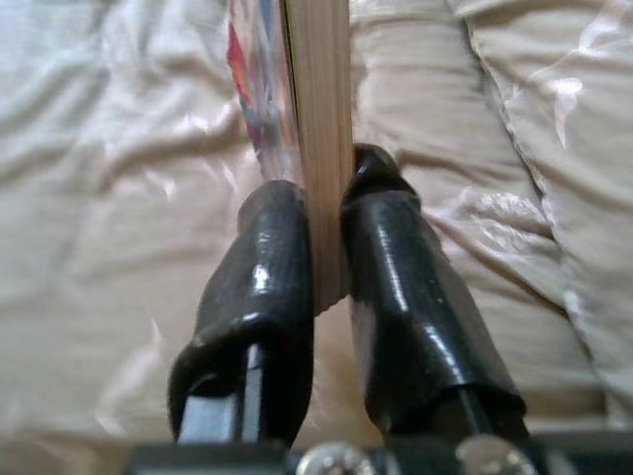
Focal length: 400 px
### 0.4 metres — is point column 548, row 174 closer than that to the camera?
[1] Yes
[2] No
[1] Yes

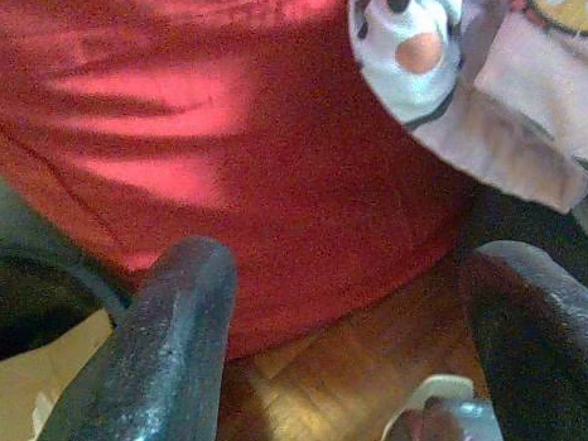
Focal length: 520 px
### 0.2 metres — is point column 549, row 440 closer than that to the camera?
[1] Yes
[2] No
[1] Yes

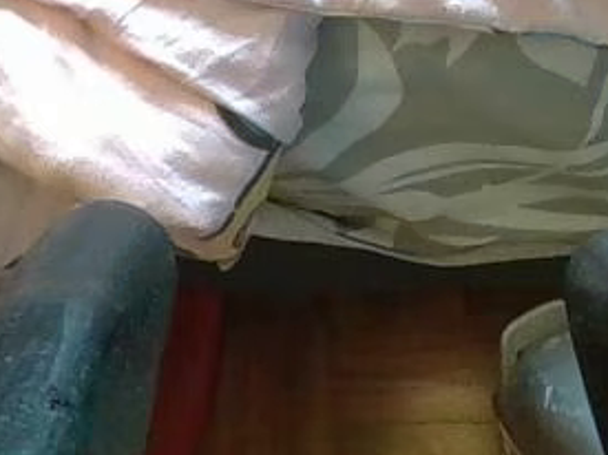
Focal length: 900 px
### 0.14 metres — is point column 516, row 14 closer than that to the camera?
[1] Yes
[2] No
[2] No

